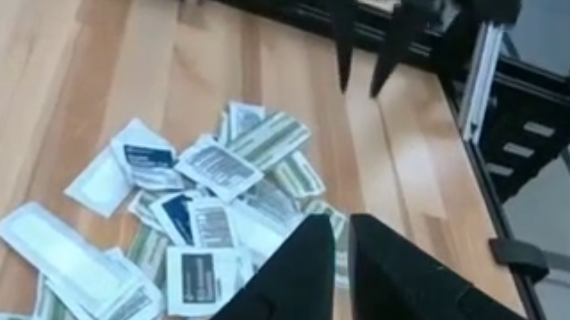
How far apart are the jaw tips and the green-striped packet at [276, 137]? Distance is 384 mm.
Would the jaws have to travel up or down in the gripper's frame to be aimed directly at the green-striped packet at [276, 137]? Move down.
